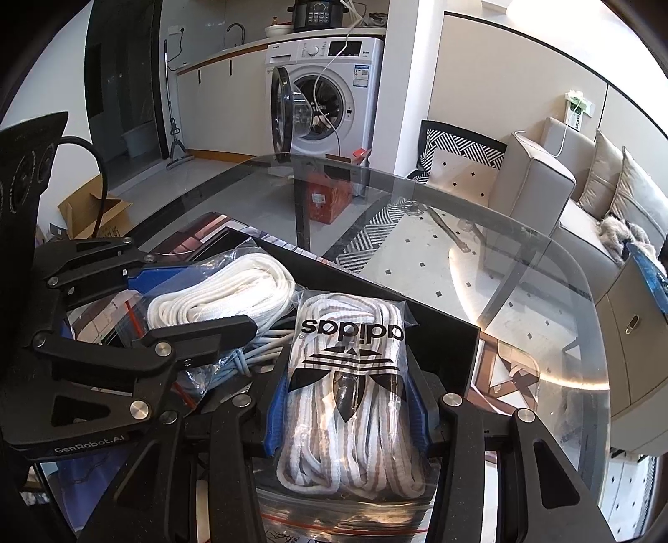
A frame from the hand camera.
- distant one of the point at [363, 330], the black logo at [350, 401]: the point at [363, 330]
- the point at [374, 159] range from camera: 111.0 cm
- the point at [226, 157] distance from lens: 162.7 cm
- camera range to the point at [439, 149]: 134.0 cm
